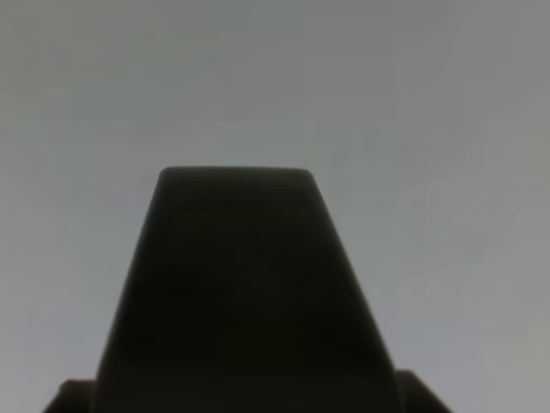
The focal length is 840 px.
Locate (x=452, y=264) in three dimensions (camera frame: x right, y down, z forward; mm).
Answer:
(66, 22, 322)

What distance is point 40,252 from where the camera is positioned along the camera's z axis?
31.6cm

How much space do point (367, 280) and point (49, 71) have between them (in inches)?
5.66

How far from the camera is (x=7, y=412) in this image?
316 mm

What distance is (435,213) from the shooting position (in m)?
0.322

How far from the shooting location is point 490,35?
0.321 m

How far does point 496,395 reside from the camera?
32.3 centimetres

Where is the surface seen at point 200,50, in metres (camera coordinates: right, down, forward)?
(-0.028, -0.059, 0.317)

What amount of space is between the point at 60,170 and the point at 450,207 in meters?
0.148

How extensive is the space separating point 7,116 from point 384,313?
0.161 m

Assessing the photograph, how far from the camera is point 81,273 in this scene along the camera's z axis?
317 mm

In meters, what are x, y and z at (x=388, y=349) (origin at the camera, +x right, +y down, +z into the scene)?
(0.042, 0.054, 0.320)

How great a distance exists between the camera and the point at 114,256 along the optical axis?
31.7 centimetres

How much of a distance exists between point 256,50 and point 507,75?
9.4 centimetres

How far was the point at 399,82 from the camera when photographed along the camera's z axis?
320 mm

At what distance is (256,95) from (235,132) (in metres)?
0.016

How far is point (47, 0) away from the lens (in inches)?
12.36
